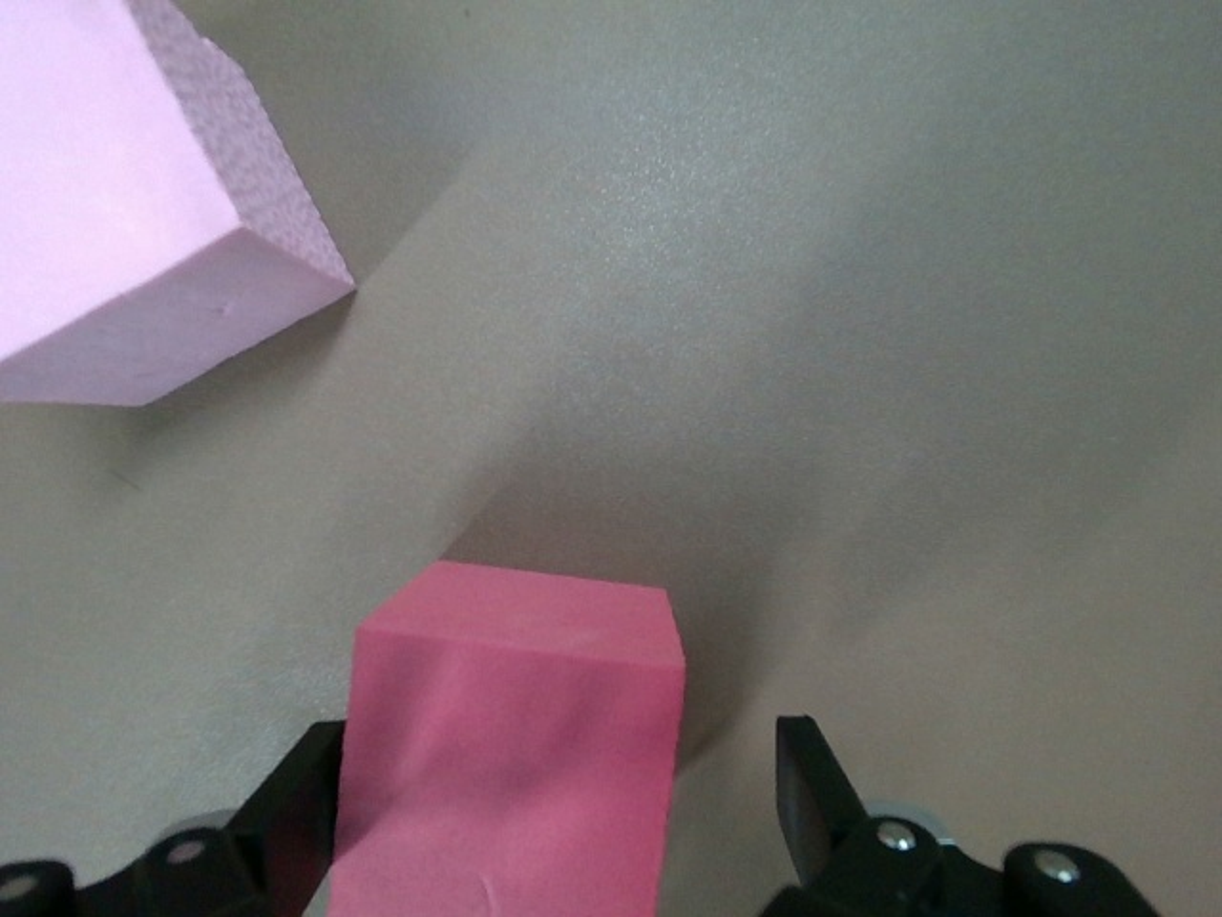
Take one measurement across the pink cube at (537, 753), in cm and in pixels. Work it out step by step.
Actual span ≈ 5.7 cm
Edges: (345, 734), (672, 768)
Span in pixels = √((672 - 345)² + (768 - 734)²) = 329 px
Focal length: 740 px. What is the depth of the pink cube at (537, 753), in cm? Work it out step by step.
Distance = focal length × actual span / span in pixels = 740 × 5.7 / 329 = 12.8 cm
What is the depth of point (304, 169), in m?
0.181
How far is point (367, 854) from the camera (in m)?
0.128
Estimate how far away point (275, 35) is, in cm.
18.0
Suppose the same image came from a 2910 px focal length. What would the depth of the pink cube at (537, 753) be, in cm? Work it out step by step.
Distance = focal length × actual span / span in pixels = 2910 × 5.7 / 329 = 50.4 cm
